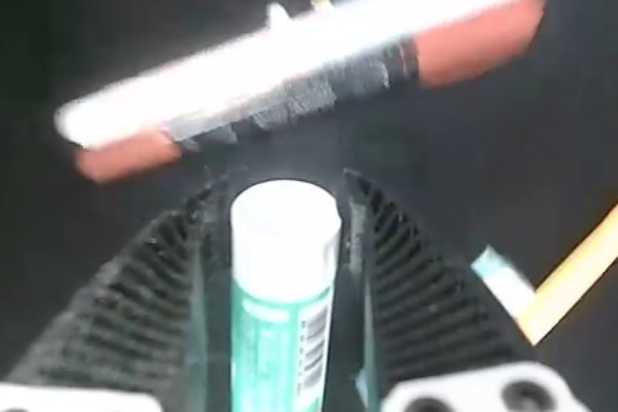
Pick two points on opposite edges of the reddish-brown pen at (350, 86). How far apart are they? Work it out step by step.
Real span ~ 14.0 cm
Edge pixels: (94, 179), (539, 19)
Span in the image = sqrt((539 - 94)**2 + (179 - 19)**2) = 473 px
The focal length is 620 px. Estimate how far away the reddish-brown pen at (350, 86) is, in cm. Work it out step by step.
Distance from the camera = focal length * real span / span in the image = 620 * 14.0 / 473 = 18.4 cm
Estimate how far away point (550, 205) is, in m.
0.20
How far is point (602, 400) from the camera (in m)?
0.21
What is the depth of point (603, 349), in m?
0.21
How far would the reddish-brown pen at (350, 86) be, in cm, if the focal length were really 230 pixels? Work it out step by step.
Distance from the camera = focal length * real span / span in the image = 230 * 14.0 / 473 = 6.8 cm
